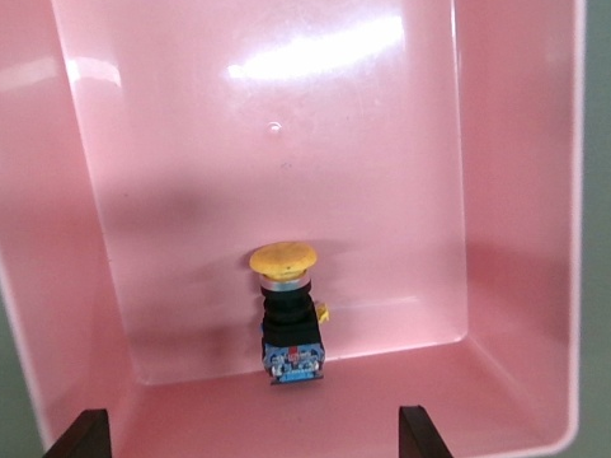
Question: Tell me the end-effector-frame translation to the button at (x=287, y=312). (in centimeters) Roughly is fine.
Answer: Right: 1 cm / up: 0 cm / forward: 12 cm

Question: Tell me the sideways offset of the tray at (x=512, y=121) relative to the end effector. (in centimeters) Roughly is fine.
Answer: Right: 12 cm

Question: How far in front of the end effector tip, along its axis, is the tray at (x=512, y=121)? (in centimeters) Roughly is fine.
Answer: About 8 cm

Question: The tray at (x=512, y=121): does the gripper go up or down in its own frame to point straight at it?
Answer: Up

